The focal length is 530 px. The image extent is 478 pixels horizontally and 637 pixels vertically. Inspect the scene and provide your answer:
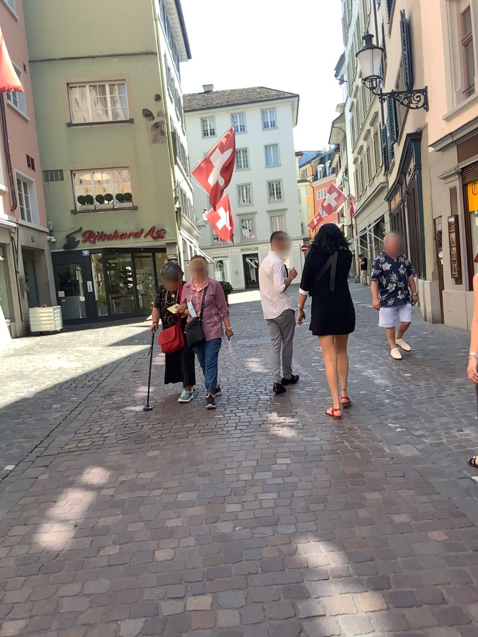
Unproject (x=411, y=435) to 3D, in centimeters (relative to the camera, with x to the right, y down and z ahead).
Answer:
(130, 90, 402)

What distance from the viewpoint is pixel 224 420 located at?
4703 mm

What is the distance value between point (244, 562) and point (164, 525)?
23.5 inches

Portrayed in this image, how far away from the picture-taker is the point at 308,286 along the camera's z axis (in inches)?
185

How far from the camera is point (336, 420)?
14.8 feet

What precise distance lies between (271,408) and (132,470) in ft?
5.47

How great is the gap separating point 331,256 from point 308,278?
28 centimetres

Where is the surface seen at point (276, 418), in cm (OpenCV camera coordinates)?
(32, 89, 466)

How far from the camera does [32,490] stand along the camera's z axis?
3.52 m

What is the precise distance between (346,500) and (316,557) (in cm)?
63

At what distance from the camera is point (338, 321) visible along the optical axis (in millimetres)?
4617

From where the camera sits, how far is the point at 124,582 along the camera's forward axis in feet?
7.67

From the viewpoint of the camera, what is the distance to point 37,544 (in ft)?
9.07

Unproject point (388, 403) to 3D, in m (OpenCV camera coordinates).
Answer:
(1.37, 0.80, 4.88)

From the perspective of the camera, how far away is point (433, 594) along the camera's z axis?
211 cm

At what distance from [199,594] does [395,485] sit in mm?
1459

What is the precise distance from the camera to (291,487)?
320 cm
